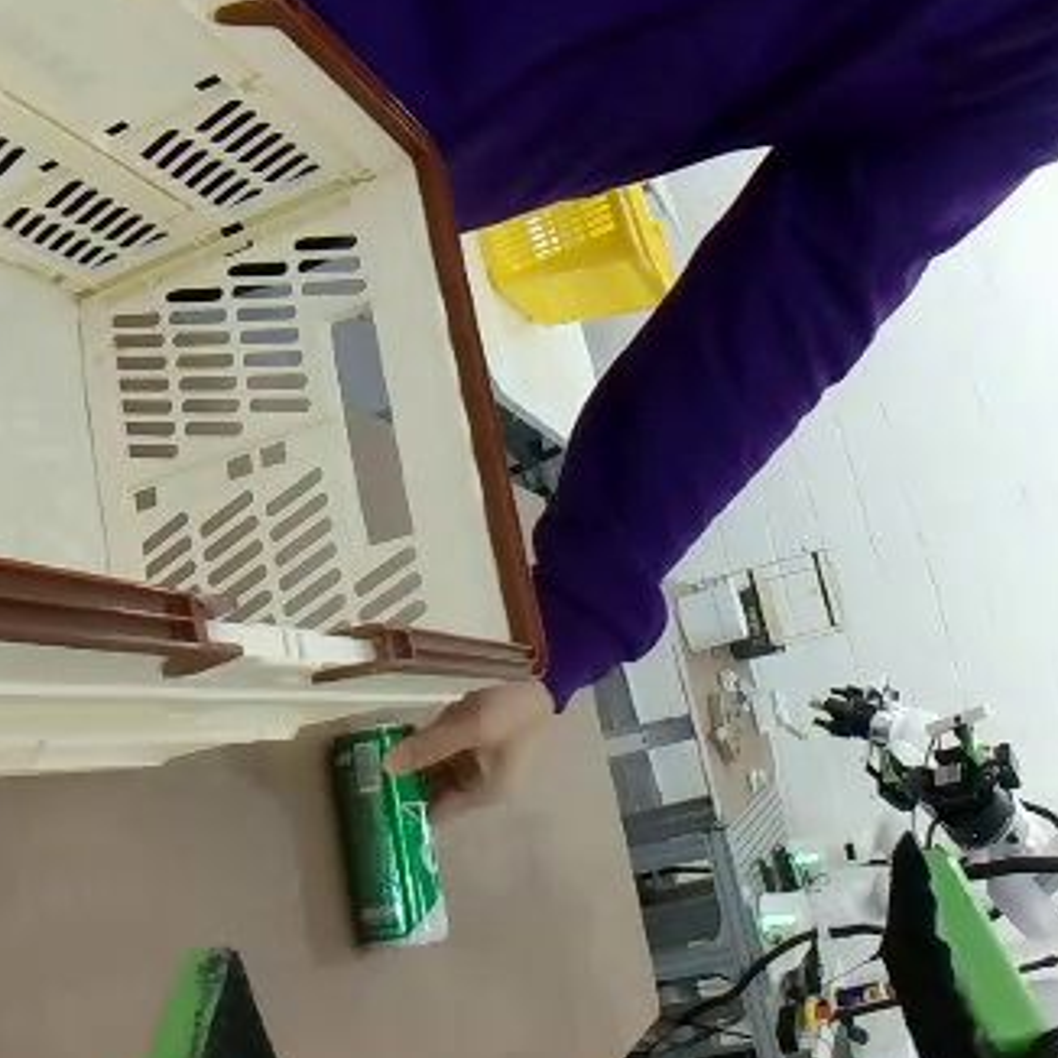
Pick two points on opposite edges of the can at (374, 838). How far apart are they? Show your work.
Real size ≈ 5.5 cm
Edges: (343, 843), (430, 830)
Apparent size = sqrt((430 - 343)^2 + (843 - 830)^2) = 88 px
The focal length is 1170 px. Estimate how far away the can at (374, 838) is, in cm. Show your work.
Depth = focal length * real size / apparent size = 1170 * 5.5 / 88 = 73.1 cm
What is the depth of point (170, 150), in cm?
45.4
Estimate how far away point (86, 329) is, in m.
0.56
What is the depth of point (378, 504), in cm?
50.4
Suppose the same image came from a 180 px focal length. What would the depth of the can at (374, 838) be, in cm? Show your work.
Depth = focal length * real size / apparent size = 180 * 5.5 / 88 = 11.2 cm
